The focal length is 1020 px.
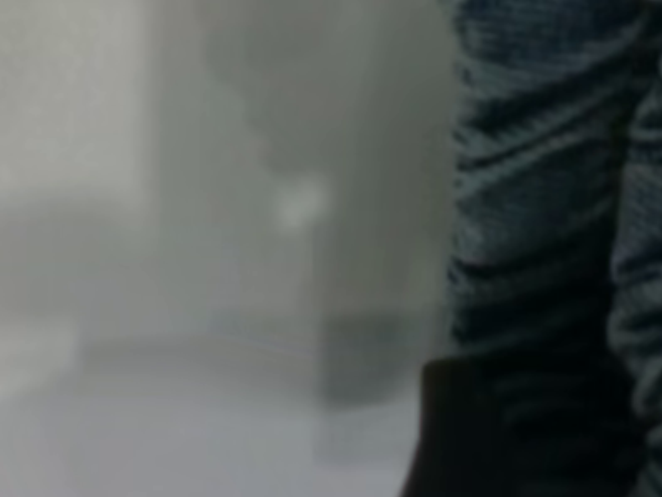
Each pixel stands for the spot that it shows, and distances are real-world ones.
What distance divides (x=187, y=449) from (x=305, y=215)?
0.042 metres

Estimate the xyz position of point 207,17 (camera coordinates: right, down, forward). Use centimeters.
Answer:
(-1.8, -3.3, 14.5)

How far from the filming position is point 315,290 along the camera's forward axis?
159mm

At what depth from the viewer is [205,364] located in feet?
0.525

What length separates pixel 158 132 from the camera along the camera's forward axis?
0.488ft

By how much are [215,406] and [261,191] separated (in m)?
0.035

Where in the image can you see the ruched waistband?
[646, 218]

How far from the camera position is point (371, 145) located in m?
0.154

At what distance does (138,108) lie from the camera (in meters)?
0.148

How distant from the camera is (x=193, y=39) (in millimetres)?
146

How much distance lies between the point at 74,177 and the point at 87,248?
1.1 cm

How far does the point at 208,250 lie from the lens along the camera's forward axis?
0.155 m

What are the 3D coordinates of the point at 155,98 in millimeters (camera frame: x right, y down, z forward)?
(-26, -22, 147)

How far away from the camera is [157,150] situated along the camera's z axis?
0.491 feet
